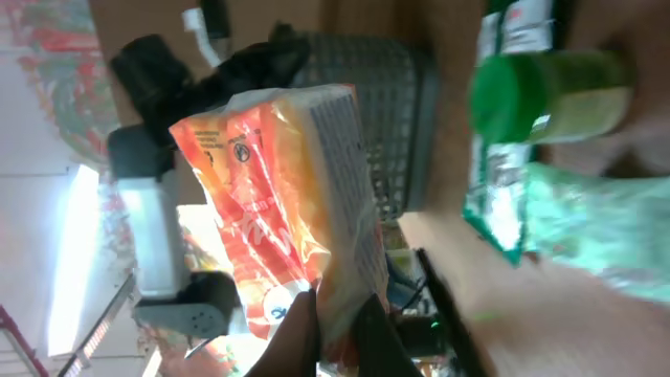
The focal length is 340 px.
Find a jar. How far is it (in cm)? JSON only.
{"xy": [550, 97], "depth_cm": 22.7}
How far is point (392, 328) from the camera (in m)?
0.07
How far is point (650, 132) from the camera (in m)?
0.22
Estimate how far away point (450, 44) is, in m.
0.52
